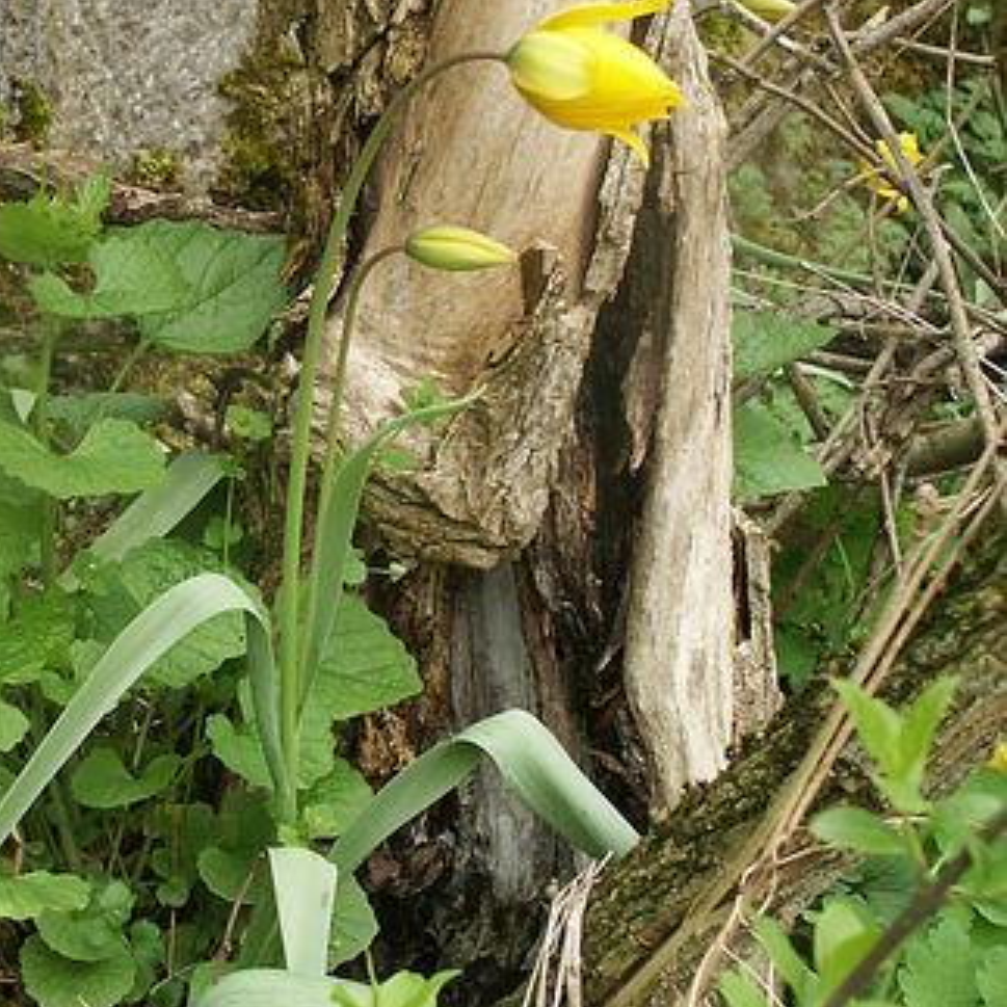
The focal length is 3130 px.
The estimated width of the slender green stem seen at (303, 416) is 0.5 centimetres.
